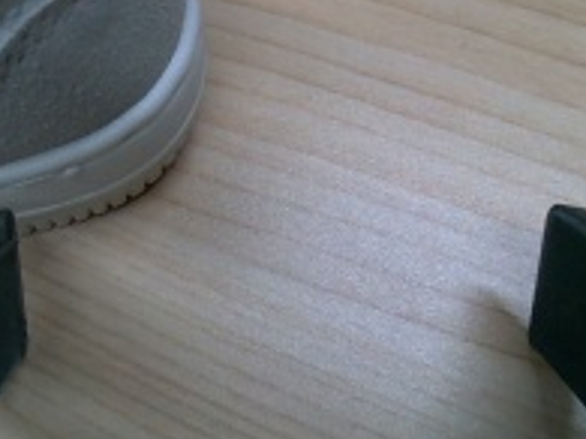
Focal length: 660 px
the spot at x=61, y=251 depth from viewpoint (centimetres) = 10.8
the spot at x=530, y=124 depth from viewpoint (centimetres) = 12.7
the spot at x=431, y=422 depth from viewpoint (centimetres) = 10.3
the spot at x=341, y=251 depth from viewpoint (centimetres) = 11.3
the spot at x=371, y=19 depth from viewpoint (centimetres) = 13.6
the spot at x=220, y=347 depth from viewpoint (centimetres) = 10.4
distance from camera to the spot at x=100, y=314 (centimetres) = 10.4
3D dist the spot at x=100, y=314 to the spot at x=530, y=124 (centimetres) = 8.6
